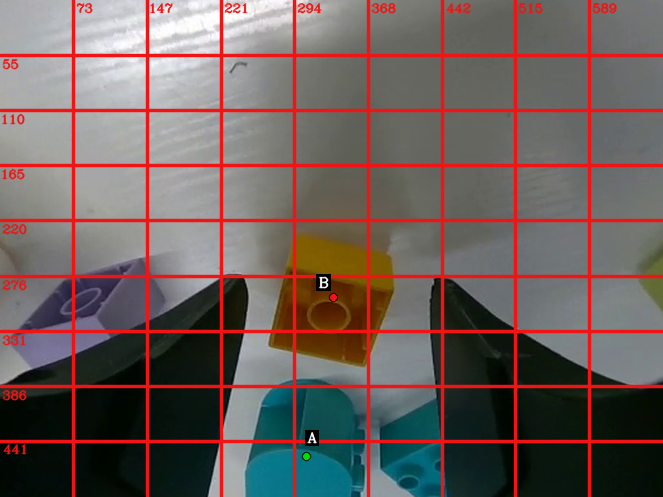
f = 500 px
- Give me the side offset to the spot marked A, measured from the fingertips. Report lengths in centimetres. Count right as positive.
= -0.8
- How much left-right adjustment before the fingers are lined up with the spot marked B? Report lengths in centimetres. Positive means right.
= 0.1
